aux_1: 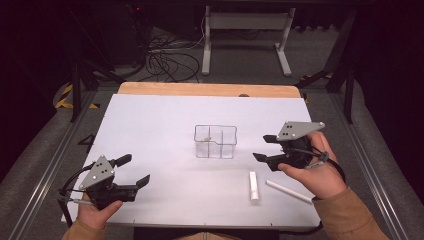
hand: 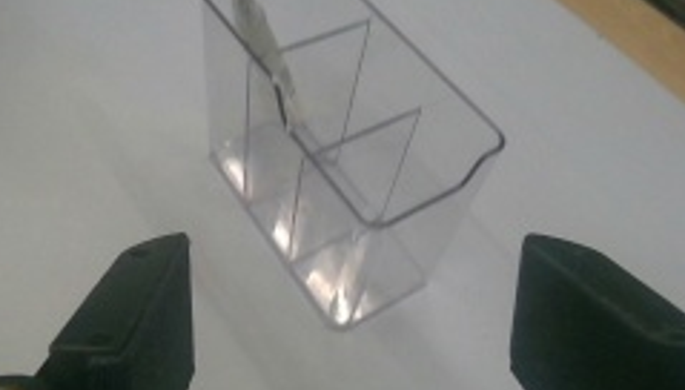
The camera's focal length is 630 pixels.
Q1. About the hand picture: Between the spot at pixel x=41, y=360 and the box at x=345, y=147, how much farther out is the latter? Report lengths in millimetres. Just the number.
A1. 66

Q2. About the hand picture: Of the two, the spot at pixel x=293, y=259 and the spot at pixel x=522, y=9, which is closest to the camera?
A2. spot at pixel x=293, y=259

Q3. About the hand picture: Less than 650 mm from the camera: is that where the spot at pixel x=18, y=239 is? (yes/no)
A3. Yes

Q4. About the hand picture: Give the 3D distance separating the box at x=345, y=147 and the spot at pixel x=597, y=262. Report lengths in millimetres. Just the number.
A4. 234

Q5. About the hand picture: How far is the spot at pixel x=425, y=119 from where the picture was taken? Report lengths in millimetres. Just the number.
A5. 264

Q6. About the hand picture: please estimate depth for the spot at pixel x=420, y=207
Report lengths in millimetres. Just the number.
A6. 226

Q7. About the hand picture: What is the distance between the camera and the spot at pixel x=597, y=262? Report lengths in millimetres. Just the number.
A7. 90

